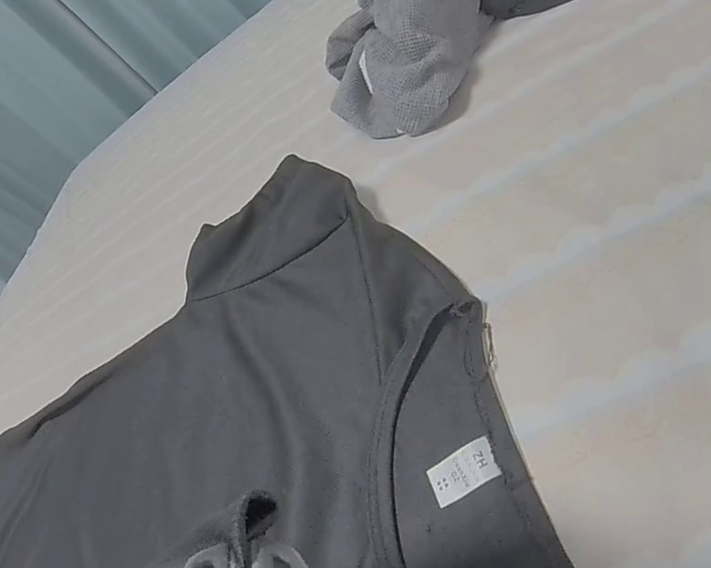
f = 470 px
Compare the depth of point 320,434 and point 37,379. Which is farther?
A) point 320,434 B) point 37,379

B)

What's the depth to point 17,118?
A) 1548 millimetres B) 1094 millimetres C) 773 millimetres

A)

Estimate depth: point 412,184.
A) 350 millimetres B) 590 millimetres

A)

is point 316,339 nearer to camera compared to point 96,367
A) No B) Yes

B)

What's the depth of point 603,194 in this frame?
A) 256 millimetres B) 1063 millimetres C) 521 millimetres D) 125 millimetres

A)

Roughly how far is point 17,118 from point 316,339 in the actual scene?
A) 1953 millimetres B) 897 millimetres C) 2882 millimetres D) 1323 millimetres

A)

In three-dimensional space, how far apart are point 96,367 and point 412,184?
A) 49 millimetres B) 97 millimetres C) 192 millimetres D) 382 millimetres

D)

